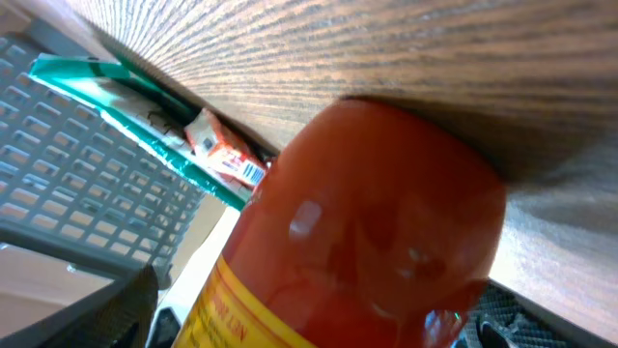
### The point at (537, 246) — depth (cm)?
9.8 cm.

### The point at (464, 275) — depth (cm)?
6.6 cm.

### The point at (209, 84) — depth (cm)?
16.1 cm.

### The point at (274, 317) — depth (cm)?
6.5 cm.

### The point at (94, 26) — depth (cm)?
20.8 cm.

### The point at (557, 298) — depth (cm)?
14.5 cm.

